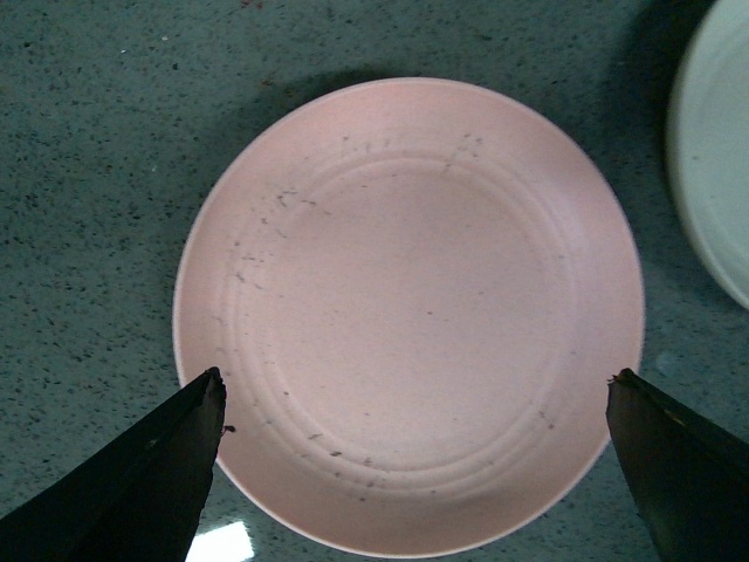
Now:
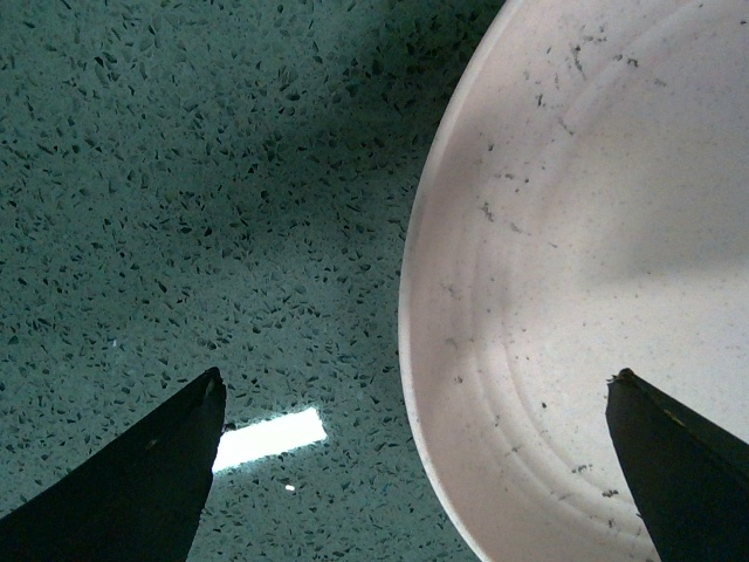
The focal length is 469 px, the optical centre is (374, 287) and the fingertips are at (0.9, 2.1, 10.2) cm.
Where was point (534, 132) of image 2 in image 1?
[263, 236]
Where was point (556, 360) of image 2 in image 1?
[290, 363]
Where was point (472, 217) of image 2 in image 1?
[230, 279]
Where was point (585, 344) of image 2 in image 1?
[306, 353]
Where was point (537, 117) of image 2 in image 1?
[263, 229]
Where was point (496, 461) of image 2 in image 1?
[255, 428]
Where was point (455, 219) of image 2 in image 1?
[219, 279]
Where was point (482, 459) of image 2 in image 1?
[243, 425]
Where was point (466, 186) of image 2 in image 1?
[224, 263]
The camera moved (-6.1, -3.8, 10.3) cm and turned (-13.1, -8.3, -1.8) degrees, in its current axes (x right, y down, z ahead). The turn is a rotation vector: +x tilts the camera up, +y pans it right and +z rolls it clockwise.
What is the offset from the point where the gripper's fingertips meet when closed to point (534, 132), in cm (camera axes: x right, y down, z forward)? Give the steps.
Same point in image 1: (263, 236)
Lens distortion: small
With the camera's turn undone = (263, 236) rotated by (13.1, 8.3, 1.8) degrees = (333, 123)
Parallax in x = 333 - 534 = -201 px
Pixels from centre = 333 - 374 = -41 px
Depth = (focal length * move right - pixels from centre * move ahead) / parallax = (469 * (-6.1) - (-41) * 10.3) / (-201) = (-2860.9 - (-422.3)) / (-201) = -2438.6 / (-201) = 12.1 cm
Right of the camera = (x - centre x) * depth / focal length = (534 - 374) * 12.1 / 469 = 4.1 cm
Down from the camera = (y - centre y) * depth / focal length = (132 - 287) * 12.1 / 469 = -4.0 cm
Offset = (right, down, depth) - fingertips = (4.1, -4.0, 12.1) - (0.9, 2.1, 10.2) = (3.2, -6.1, 1.9) cm
Would closing now pinch that exact spot? no
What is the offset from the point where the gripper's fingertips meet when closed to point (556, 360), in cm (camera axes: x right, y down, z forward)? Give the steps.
Same point in image 1: (290, 363)
Lens distortion: small
With the camera's turn undone = (290, 363) rotated by (13.1, 8.3, 1.8) degrees = (359, 253)
Parallax in x = 359 - 556 = -197 px
Pixels from centre = 359 - 374 = -15 px
Depth = (focal length * move right - pixels from centre * move ahead) / parallax = (469 * (-6.1) - (-15) * 10.3) / (-197) = (-2860.9 - (-154.5)) / (-197) = -2706.4 / (-197) = 13.7 cm
Right of the camera = (x - centre x) * depth / focal length = (556 - 374) * 13.7 / 469 = 5.3 cm
Down from the camera = (y - centre y) * depth / focal length = (360 - 287) * 13.7 / 469 = 2.1 cm
Offset = (right, down, depth) - fingertips = (5.3, 2.1, 13.7) - (0.9, 2.1, 10.2) = (4.4, 0.0, 3.5) cm
Would closing now pinch that exact spot? no
